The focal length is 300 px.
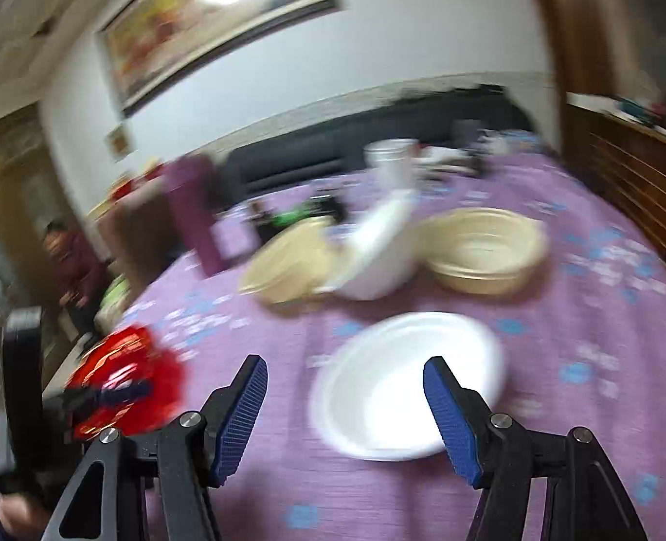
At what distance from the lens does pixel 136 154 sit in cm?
202.0

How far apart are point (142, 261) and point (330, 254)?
1.390m

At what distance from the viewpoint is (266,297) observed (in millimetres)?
363

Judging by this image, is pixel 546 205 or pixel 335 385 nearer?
pixel 335 385

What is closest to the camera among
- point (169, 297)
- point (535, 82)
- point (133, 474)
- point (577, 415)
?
point (133, 474)

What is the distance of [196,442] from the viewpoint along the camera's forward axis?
0.067 metres

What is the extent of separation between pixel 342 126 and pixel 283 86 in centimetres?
52.4

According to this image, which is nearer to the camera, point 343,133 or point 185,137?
point 343,133

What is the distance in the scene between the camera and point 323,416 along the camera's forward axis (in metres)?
0.200

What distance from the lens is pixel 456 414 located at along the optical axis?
0.079 metres

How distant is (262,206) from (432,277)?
1.111 ft

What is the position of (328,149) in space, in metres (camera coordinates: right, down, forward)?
(-0.027, -0.659, 1.529)

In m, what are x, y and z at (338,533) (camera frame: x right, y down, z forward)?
(0.002, 0.176, 0.143)

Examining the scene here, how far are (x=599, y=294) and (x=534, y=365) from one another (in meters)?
0.123

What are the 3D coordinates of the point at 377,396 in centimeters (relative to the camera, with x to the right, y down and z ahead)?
(3.7, 10.4, 23.0)

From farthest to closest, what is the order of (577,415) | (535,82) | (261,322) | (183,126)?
(183,126)
(535,82)
(261,322)
(577,415)

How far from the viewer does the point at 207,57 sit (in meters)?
1.511

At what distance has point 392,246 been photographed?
274 mm

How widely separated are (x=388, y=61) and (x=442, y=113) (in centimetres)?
47.5

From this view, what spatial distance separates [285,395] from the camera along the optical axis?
26.1cm

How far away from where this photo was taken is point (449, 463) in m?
0.164

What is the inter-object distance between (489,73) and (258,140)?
152.3cm

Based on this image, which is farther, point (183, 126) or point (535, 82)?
point (183, 126)
